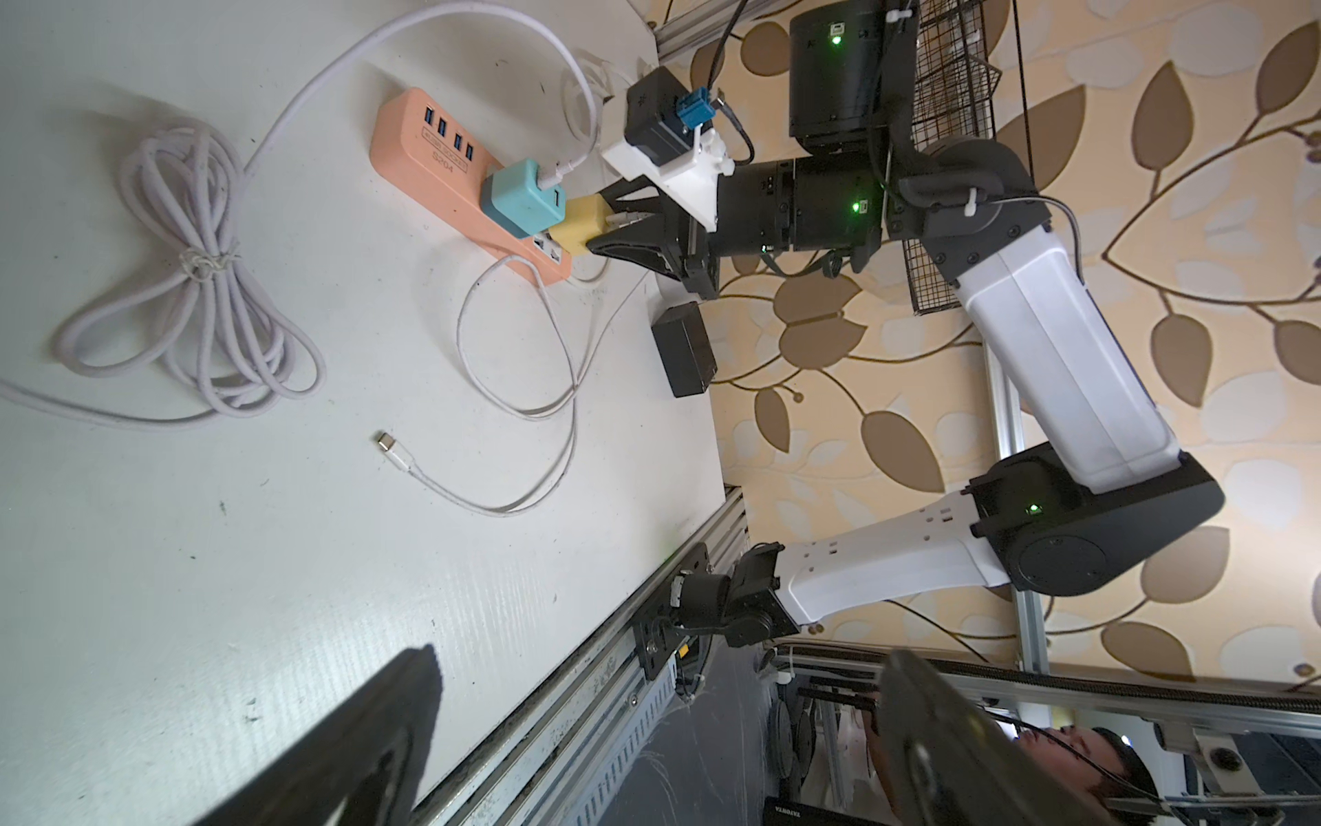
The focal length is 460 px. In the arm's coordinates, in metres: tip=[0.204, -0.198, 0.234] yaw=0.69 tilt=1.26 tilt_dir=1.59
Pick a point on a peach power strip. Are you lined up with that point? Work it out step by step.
Peach power strip: at (428, 156)
Going straight down, the gripper lands at: (186, 637)
Gap right in the picture ≈ 0.029 m
Gap up in the picture ≈ 0.256 m
Picture right, in the arm's axes = (cos(yaw), sin(yaw)) = (cos(0.69), sin(0.69)) = (0.771, 0.637)
Picture up, in the arm's axes = (-sin(yaw), cos(yaw)) = (-0.637, 0.771)
Move = gap right × picture right + gap up × picture up = 0.029 × (0.771, 0.637) + 0.256 × (-0.637, 0.771) = (-0.141, 0.216) m
New position = tip + move = (0.204, -0.198) + (-0.141, 0.216) = (0.063, 0.018) m
Length of the move = √((-0.141)² + 0.216²) = 0.258 m
Lined up (within 0.02 m)? 0.258 ≥ 0.02, so no
